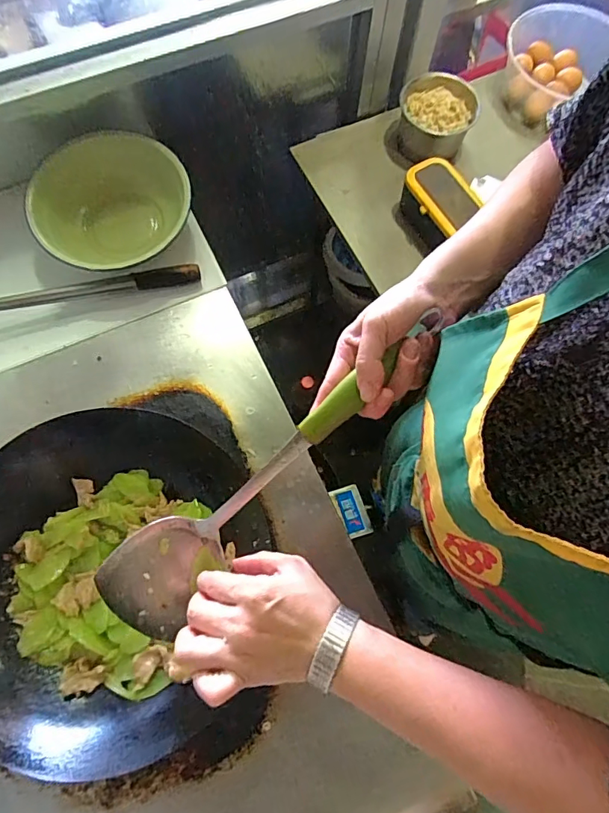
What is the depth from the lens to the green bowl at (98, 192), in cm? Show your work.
Opposite edges: (25, 201), (191, 201)
True size parallel to the image plane ≈ 26.0 cm
Size in pixels = 191 - 25 = 166 px
Focal length ≈ 470 px
Depth = focal length * true size / size in pixels = 470 * 26.0 / 166 = 73.6 cm
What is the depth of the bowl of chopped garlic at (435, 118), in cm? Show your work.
Opposite edges: (439, 72), (439, 158)
True size parallel to the image plane ≈ 15.5 cm
Size in pixels = 158 - 72 = 86 px
Depth = focal length * true size / size in pixels = 470 * 15.5 / 86 = 84.7 cm
